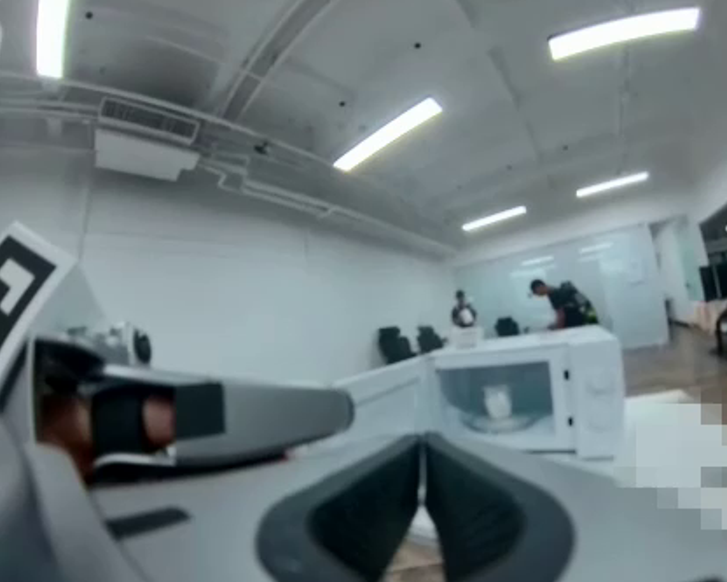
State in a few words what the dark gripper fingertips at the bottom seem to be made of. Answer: Dark rubber or soft plastic
Tell me which of the cup at (497, 402) and the spot at (210, 287) sits nearer to the lens. Reply in plain English. Answer: Of the spot at (210, 287) and the cup at (497, 402), the one nearer the lens is the cup at (497, 402).
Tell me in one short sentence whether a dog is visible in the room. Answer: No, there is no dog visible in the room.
Along the optical axis, what's the offset from the spot at (607, 322) to the spot at (528, 247)? Reply in plain English. Answer: The spot at (528, 247) sits deeper in the scene than the spot at (607, 322), by 1.31 m.
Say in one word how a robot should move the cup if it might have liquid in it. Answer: Slowly
Taking depth into account, what's the distance between the spot at (402, 62) and the cup at (497, 402)? Reply in plain English. Answer: Between the spot at (402, 62) and the cup at (497, 402), the distance is 3.19 m.
